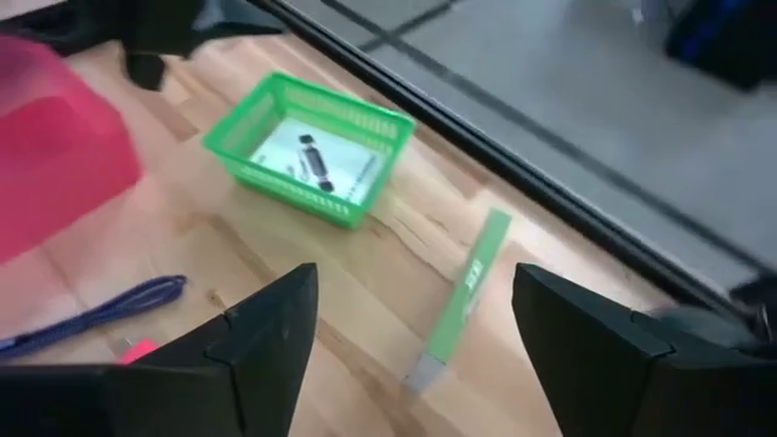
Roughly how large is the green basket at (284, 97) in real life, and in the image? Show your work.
Physical size ≈ 15.0 cm
Edge pixels: (234, 109), (388, 177)
Size in pixels = √((388 − 234)² + (177 − 109)²) = 168 px
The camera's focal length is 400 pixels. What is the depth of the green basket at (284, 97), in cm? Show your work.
Distance = focal length × physical size ÷ size in pixels = 400 × 15.0 ÷ 168 = 35.7 cm
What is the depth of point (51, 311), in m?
0.295
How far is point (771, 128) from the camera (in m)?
1.793
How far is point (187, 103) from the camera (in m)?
0.431
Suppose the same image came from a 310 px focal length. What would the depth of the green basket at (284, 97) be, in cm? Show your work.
Distance = focal length × physical size ÷ size in pixels = 310 × 15.0 ÷ 168 = 27.7 cm
